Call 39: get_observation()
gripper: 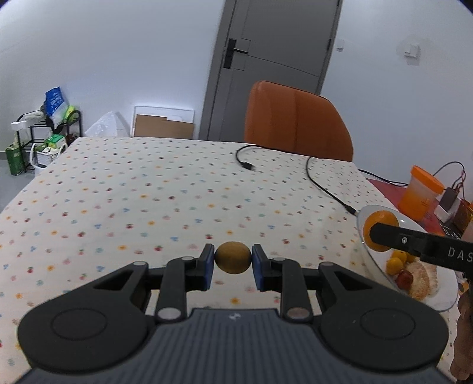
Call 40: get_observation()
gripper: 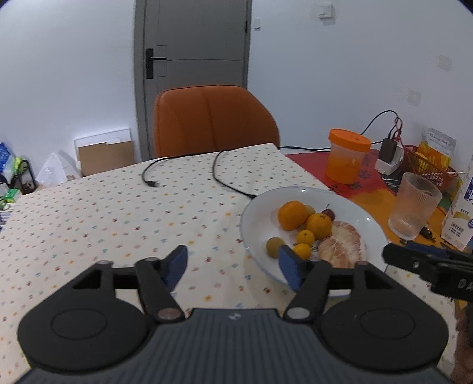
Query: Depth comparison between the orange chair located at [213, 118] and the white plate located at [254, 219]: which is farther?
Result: The orange chair
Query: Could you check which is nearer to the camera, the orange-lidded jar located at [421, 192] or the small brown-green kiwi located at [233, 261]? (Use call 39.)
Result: The small brown-green kiwi
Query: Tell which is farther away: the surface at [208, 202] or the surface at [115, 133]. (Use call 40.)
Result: The surface at [115, 133]
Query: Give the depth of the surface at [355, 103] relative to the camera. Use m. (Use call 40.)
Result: Roughly 0.81 m
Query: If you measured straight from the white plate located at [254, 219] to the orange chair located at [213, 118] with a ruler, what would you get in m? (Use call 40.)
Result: Roughly 0.50 m
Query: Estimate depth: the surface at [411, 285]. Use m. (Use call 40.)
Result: Roughly 0.22 m
